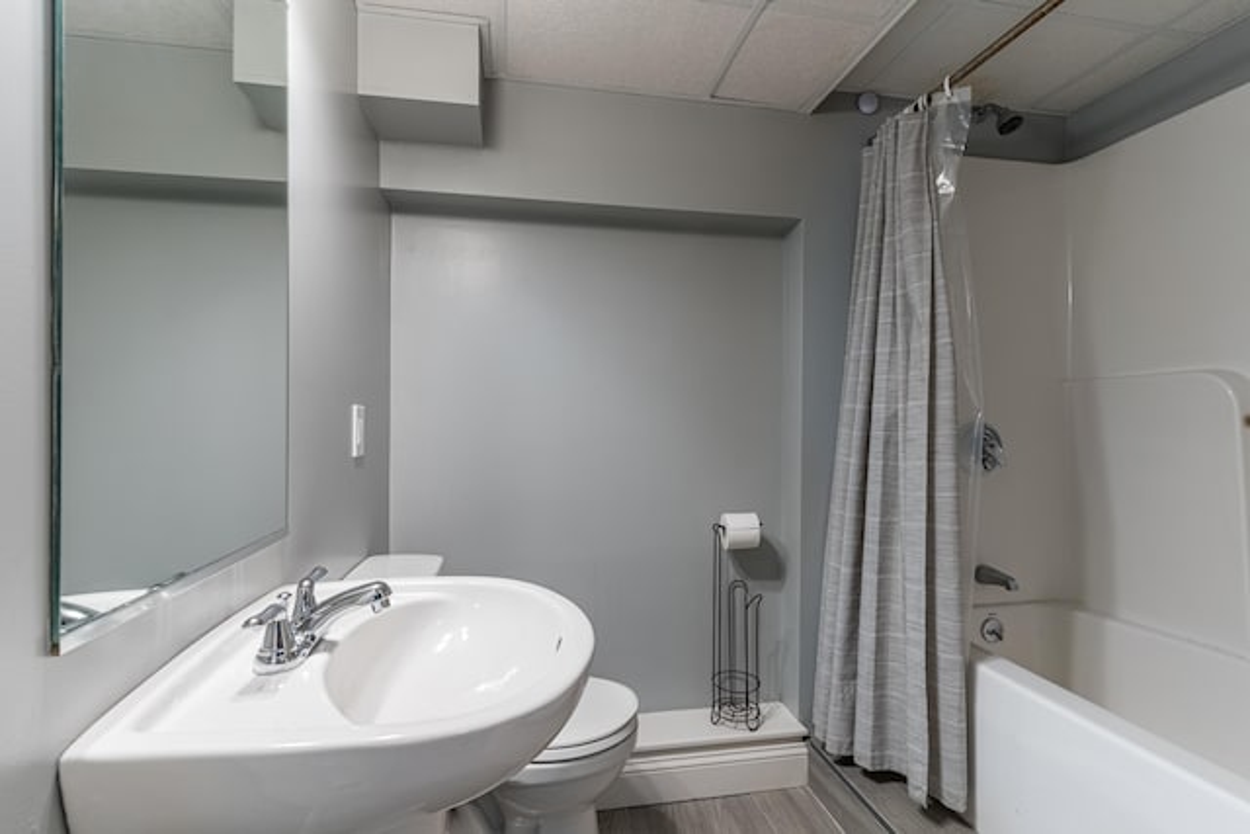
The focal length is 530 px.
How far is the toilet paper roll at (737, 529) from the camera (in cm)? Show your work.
Opposite edges: (720, 525), (761, 525)
Physical size ≈ 14.3 cm
Apparent size = 761 − 720 = 41 px
Distance = focal length × physical size / apparent size = 530 × 14.3 / 41 = 184.9 cm
